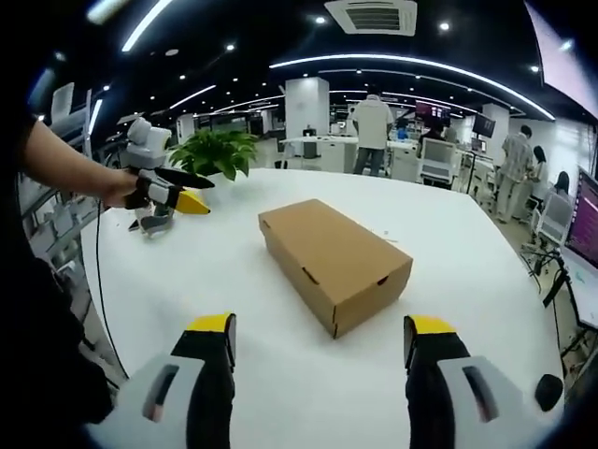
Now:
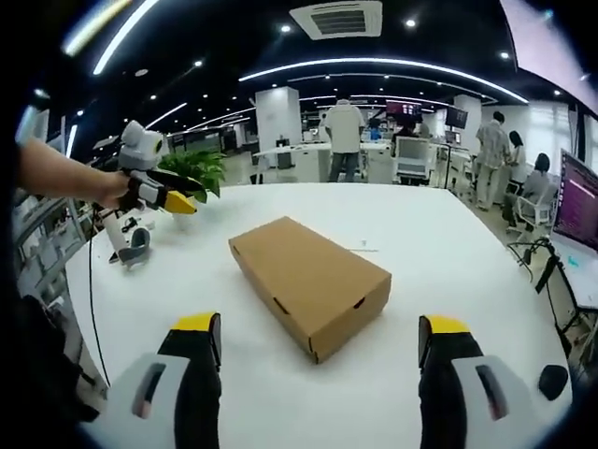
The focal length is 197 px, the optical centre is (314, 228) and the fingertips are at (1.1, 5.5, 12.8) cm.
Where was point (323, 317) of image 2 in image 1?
[348, 290]
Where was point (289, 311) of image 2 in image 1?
[317, 281]
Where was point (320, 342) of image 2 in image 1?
[342, 314]
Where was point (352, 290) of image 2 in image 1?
[376, 270]
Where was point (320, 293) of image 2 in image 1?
[347, 267]
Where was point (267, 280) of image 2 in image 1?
[296, 252]
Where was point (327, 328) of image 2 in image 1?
[352, 300]
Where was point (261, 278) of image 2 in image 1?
[289, 250]
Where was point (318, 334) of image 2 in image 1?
[343, 304]
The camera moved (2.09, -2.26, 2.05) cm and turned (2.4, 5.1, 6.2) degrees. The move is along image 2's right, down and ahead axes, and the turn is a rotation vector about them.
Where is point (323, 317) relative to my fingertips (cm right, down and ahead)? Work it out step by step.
In image 1: (348, 290)
Lens distortion: too large to triangulate
Depth by eye ≈ 21.5 cm
Right of the camera ≈ 1.0 cm
Down from the camera ≈ 10.5 cm
Offset = (right, down, depth) − fingertips = (1.0, 10.5, 21.5) − (1.1, 5.5, 12.8) = (-0.1, 5.0, 8.7) cm
Would closing now pinch that exact spot? no
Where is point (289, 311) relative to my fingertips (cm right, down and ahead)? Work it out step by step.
In image 1: (317, 281)
Lens distortion: too large to triangulate
Depth by eye ≈ 22.6 cm
Right of the camera ≈ -3.2 cm
Down from the camera ≈ 10.3 cm
Offset = (right, down, depth) − fingertips = (-3.2, 10.3, 22.6) − (1.1, 5.5, 12.8) = (-4.3, 4.8, 9.8) cm
Would closing now pinch that exact spot? no
